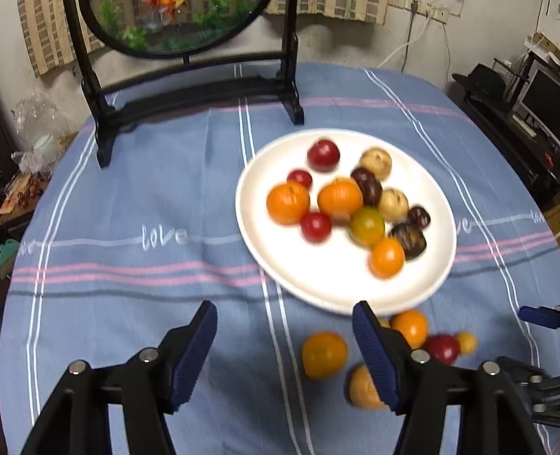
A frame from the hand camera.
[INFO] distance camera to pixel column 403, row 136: 39 centimetres.
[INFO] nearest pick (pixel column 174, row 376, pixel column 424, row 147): Pixel column 174, row 376.
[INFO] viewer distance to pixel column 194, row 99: 40 centimetres.
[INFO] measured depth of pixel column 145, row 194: 31 centimetres.
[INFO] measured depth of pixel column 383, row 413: 18 centimetres.
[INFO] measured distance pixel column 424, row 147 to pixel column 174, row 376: 45 centimetres.
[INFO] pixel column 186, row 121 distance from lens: 41 centimetres.
